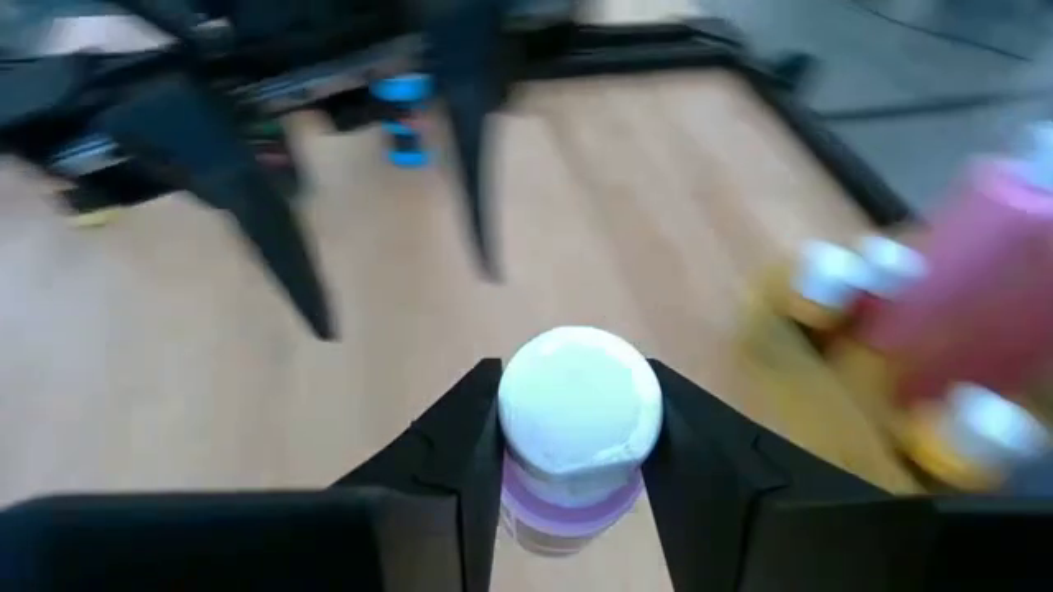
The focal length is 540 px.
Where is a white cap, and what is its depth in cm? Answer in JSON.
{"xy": [579, 395], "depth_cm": 8.5}
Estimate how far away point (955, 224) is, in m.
0.30
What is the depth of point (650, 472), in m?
0.09
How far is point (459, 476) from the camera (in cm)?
6.2
